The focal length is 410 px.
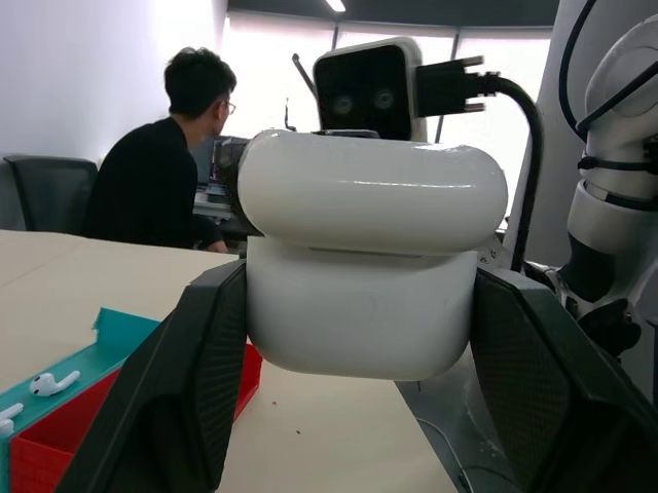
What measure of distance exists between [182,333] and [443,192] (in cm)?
5.2

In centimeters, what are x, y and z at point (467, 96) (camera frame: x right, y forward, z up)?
(5.6, 16.4, 6.2)

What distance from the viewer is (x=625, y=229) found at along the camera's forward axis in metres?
0.283

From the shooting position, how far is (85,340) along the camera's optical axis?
373 mm

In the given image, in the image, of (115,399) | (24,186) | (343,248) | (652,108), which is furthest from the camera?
(24,186)

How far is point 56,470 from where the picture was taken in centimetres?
18.5

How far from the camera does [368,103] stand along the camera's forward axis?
175mm

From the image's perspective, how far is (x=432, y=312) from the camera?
83 mm

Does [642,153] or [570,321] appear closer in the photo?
[570,321]

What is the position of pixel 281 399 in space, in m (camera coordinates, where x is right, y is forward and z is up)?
(-0.038, 0.328, -0.122)

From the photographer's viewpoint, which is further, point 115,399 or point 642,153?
point 642,153

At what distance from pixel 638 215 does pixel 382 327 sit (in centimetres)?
28.2

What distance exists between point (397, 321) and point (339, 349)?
0.53 inches

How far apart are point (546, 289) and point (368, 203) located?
0.123 feet

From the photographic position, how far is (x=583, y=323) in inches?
12.43

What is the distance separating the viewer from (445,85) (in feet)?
0.543

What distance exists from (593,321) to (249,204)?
1.075ft

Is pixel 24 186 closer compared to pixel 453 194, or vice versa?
pixel 453 194

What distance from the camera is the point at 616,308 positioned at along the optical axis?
1.005 feet

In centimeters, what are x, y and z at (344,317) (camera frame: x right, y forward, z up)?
(0.3, 8.3, -1.4)

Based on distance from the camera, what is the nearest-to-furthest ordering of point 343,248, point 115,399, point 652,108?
1. point 115,399
2. point 343,248
3. point 652,108

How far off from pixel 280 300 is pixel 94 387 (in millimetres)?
215

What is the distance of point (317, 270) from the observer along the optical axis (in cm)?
8.4
